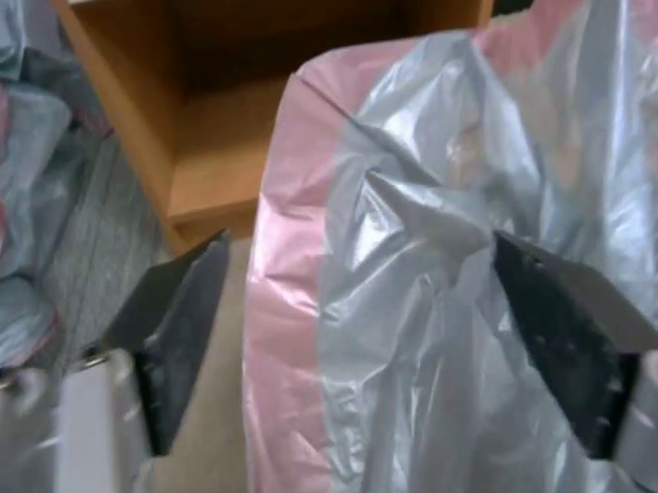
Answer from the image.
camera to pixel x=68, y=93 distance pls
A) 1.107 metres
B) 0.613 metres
B
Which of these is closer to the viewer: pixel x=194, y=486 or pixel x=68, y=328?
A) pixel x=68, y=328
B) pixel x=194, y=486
B
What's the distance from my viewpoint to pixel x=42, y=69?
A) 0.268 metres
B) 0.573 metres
B
